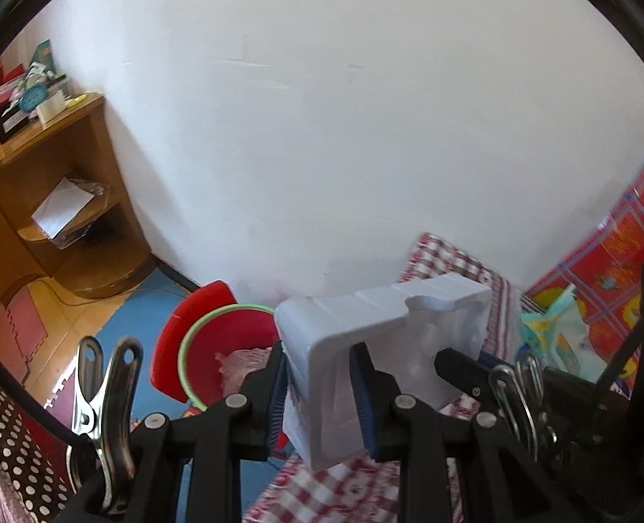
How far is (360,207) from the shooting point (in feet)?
1.257

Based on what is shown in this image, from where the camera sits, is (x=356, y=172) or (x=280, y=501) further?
(x=356, y=172)

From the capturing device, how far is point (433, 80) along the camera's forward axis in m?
0.220

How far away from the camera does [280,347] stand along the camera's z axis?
109mm

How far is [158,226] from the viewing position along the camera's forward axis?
76.4 cm

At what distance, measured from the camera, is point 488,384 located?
0.359ft

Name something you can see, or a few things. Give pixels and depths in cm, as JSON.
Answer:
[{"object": "red lid", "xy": [178, 332], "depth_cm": 48.1}, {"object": "blue floor mat", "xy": [143, 314], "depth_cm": 92.3}, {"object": "white moulded plastic tray", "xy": [386, 323], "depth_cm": 9.4}]

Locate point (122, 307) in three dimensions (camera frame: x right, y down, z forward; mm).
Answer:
(-847, 179, 919)

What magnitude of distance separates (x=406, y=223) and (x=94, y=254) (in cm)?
128.2

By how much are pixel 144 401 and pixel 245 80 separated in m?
1.018

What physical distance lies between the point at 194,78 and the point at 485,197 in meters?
0.459

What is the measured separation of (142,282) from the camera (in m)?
1.003

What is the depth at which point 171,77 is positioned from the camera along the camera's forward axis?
1.123 ft

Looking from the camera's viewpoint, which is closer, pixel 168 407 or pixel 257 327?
pixel 257 327

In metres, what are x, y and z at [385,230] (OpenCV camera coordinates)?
(0.093, -0.045, 0.392)

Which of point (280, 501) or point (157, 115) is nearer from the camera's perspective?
point (280, 501)

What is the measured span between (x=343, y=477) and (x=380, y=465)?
32 mm

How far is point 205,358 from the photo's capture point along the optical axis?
1.744 ft
